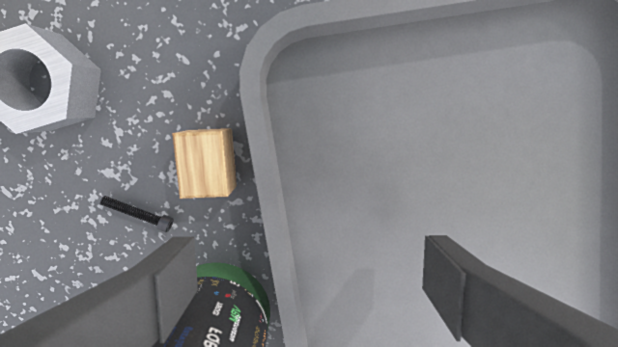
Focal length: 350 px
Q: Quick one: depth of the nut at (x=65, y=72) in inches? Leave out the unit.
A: 5.5
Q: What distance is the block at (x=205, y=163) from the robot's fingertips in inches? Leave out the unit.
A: 2.3
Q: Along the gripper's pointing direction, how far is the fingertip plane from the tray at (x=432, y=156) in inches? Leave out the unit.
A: 1.4
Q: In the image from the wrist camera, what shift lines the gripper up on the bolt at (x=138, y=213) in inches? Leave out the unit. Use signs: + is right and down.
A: [-3.2, -0.4]
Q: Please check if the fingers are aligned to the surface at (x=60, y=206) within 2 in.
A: no
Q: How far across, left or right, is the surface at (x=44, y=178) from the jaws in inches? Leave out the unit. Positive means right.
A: -5.1
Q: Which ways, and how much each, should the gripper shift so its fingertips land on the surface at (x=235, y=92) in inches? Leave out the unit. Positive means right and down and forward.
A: [-1.4, -2.7, 1.4]
